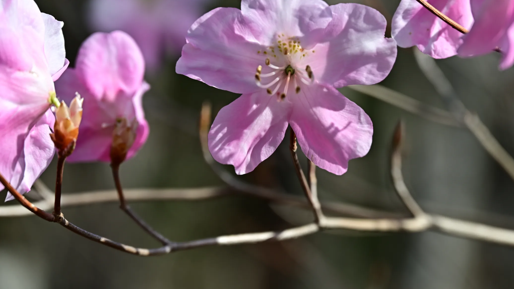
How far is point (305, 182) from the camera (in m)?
0.585
